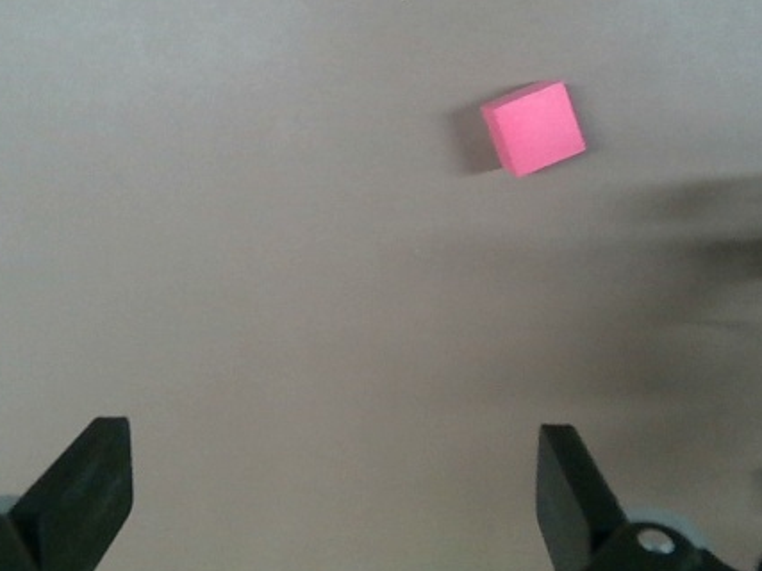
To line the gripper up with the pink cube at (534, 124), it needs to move 13 centimeters right.
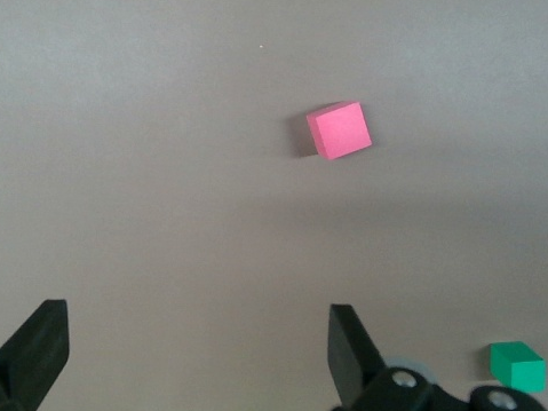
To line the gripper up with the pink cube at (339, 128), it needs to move 15 centimeters right.
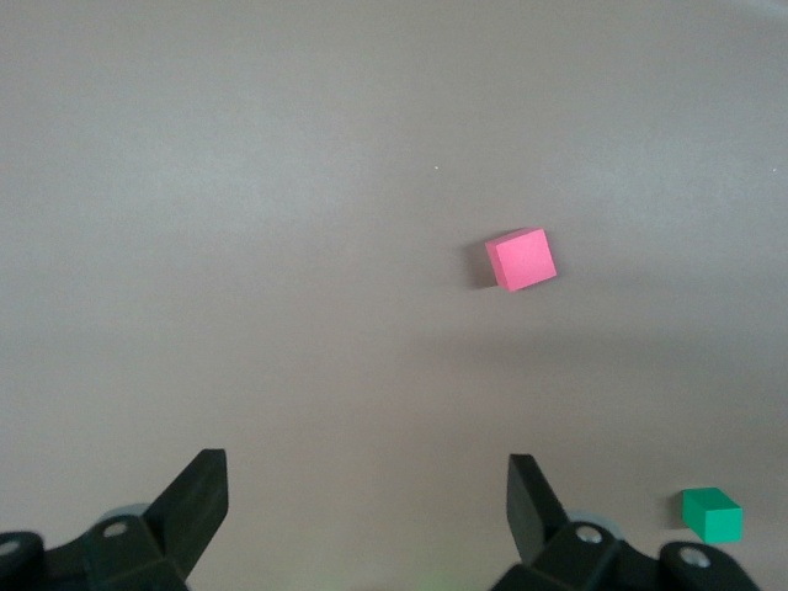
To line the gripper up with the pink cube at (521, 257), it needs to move 15 centimeters right.
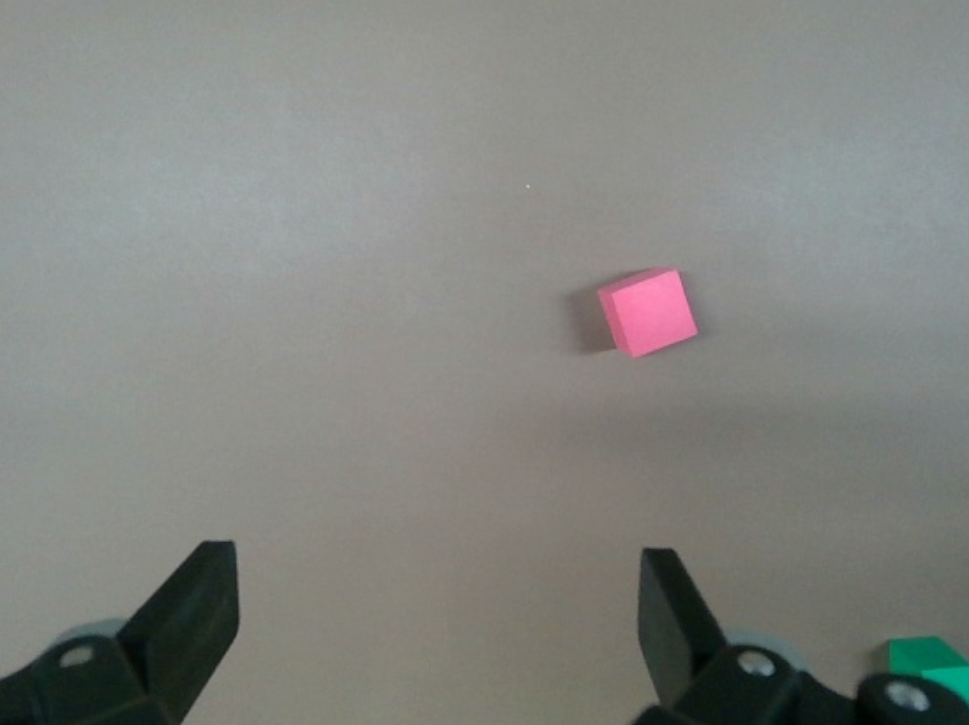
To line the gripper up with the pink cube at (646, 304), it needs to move 15 centimeters right.
